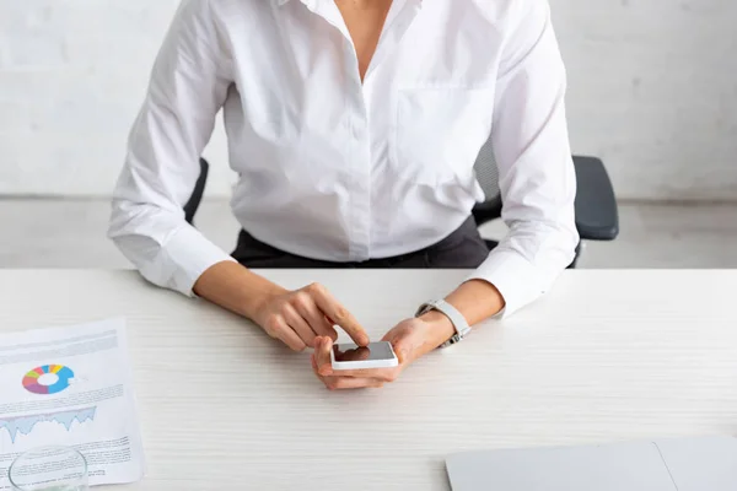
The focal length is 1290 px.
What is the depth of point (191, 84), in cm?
149.2
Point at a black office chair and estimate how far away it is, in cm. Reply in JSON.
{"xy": [586, 198], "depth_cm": 166.1}
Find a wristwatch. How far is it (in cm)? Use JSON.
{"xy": [451, 316], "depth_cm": 138.3}
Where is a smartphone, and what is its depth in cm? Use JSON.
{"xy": [364, 356], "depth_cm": 130.4}
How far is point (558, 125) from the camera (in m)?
1.531
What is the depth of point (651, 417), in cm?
128.6
